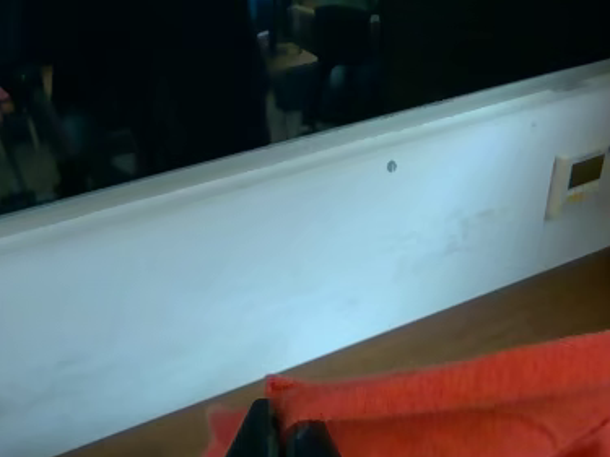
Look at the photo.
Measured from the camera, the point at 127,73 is 65 centimeters away.
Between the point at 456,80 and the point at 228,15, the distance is 38 centimeters.
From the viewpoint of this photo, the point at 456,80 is 85 centimeters away.
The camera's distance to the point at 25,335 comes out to 69 centimeters.
